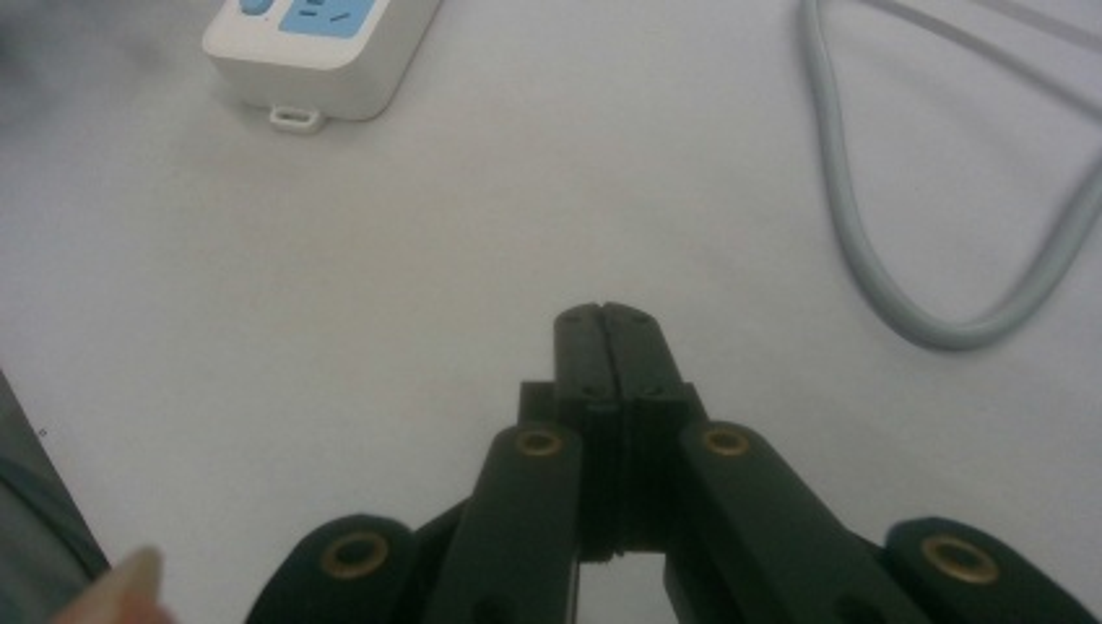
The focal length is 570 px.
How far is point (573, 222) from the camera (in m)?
0.200
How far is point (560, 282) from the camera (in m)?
0.191
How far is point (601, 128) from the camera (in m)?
0.215
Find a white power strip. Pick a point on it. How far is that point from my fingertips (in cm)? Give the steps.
Where the fingertips would meet: at (594, 344), depth ≈ 11.2 cm
White power strip: at (310, 58), depth ≈ 20.6 cm
Forward = object depth − fingertip depth = 20.6 − 11.2 = 9.4 cm
Right of the fingertips ≈ -9.7 cm
Down from the fingertips ≈ -10.0 cm
Total distance = √(forward² + right² + down²) = √(9.4² + (-9.7)² + (-10.0)²) = 16.8 cm
